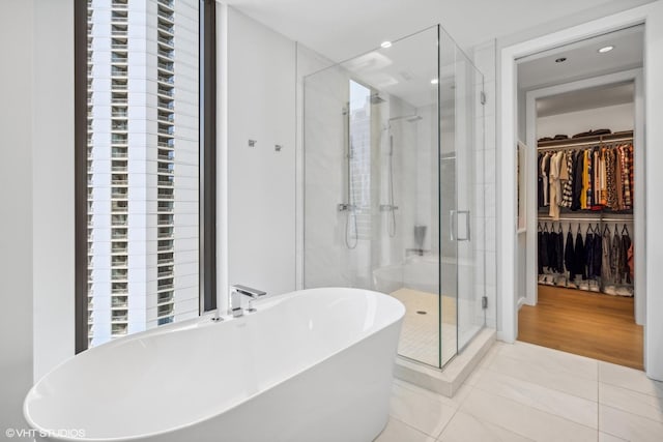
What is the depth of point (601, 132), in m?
4.227
